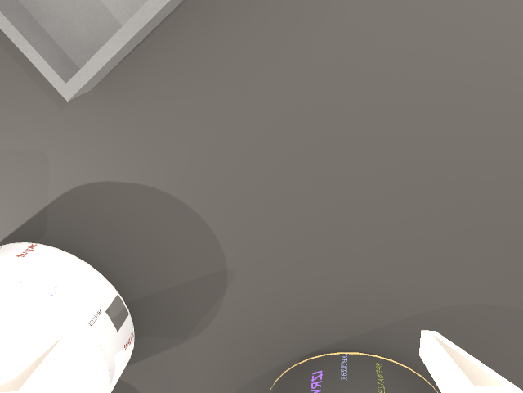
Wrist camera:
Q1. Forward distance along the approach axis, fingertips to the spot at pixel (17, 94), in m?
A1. 0.101 metres.

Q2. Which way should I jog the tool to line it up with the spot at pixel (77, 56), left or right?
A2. Left.

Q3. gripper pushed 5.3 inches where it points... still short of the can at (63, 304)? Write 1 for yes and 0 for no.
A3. 0

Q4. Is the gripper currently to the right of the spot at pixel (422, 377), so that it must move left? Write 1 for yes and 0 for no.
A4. 0

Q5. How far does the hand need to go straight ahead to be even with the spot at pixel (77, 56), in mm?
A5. 89 millimetres.

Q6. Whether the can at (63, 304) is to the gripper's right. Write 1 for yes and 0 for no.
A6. 0

